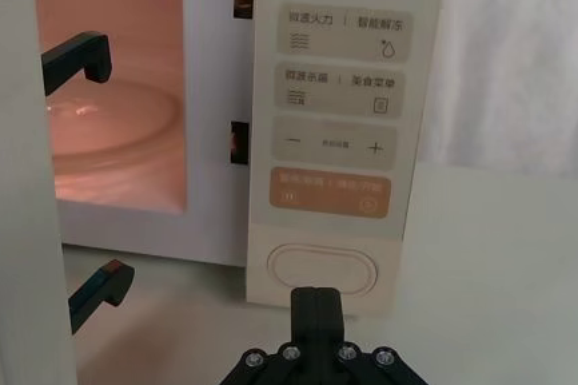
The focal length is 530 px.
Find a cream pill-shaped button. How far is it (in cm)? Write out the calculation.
Pixel: (297, 264)
Edge pixels: (267, 262), (377, 276)
Size in the image = √((377 - 267)² + (276 - 262)²) = 111 px
Real size ≈ 5.8 cm
Depth = focal length × real size / size in the image = 530 × 5.8 / 111 = 27.7 cm
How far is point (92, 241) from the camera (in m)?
0.291
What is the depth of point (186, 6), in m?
0.234
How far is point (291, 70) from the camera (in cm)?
23.7
